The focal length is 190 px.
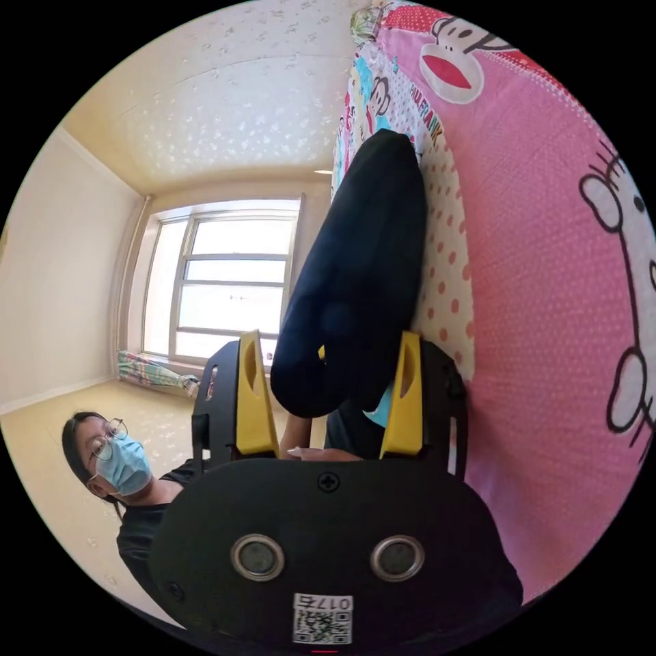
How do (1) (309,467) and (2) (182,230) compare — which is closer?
(1) (309,467)

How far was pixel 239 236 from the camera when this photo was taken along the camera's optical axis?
1844mm

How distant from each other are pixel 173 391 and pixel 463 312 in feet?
7.644

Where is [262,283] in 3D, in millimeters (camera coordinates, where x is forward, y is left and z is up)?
(1857, 696, 522)

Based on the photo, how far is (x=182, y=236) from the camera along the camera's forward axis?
176.4cm

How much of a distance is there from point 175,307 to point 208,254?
703 millimetres

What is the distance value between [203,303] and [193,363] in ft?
2.214

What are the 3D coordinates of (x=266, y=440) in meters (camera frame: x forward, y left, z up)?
(0.061, 0.023, -0.038)

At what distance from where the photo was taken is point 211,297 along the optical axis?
72.30 inches

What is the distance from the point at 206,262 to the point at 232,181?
97.5 cm

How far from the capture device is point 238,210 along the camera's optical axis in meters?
1.778

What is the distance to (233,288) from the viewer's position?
6.077ft

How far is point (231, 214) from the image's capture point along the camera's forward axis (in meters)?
1.785

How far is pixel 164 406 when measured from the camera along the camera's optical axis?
1.328m

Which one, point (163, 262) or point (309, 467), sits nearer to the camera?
point (309, 467)

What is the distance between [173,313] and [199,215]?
1211 mm

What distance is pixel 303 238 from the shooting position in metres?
1.689

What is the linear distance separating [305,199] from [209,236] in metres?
1.193

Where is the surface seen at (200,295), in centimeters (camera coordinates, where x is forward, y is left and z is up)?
(182.4, 143.3, 42.9)

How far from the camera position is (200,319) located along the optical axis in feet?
6.015
